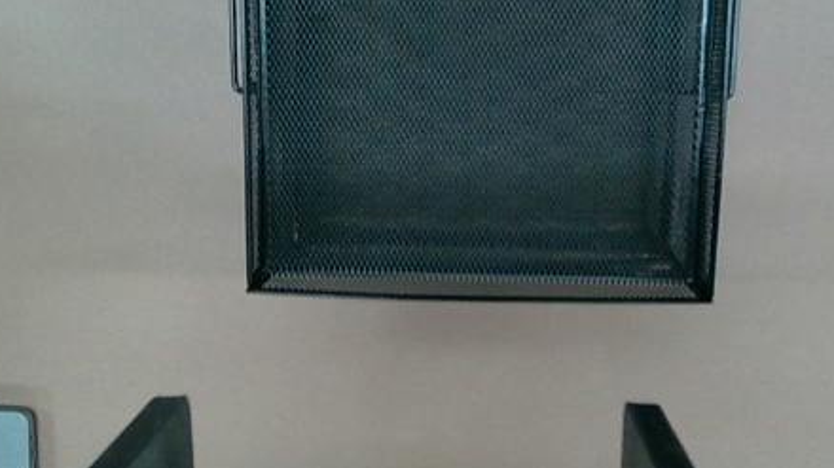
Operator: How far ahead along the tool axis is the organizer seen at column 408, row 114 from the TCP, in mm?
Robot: 365
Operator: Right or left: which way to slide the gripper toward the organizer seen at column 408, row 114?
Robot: left
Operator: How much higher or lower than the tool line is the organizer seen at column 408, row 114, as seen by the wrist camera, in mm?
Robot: up by 43
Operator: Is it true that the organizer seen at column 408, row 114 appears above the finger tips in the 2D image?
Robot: yes
